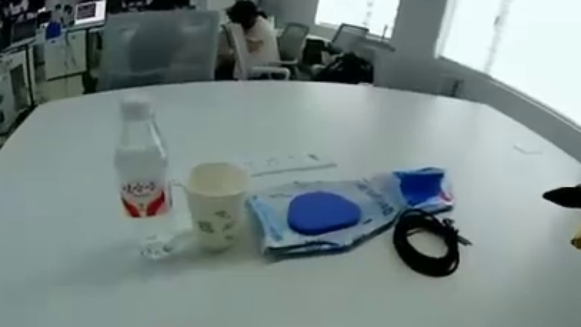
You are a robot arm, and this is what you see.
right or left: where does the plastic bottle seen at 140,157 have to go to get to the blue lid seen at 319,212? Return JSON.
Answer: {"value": "right"}
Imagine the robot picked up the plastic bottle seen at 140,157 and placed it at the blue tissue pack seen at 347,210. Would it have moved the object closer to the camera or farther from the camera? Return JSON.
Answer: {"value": "farther"}
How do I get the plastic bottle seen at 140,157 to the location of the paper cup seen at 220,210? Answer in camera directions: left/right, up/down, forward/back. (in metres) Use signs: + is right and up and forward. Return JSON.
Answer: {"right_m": 0.060, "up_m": -0.051, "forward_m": 0.066}
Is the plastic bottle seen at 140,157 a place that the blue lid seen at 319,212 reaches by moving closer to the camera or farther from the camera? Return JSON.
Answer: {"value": "closer"}
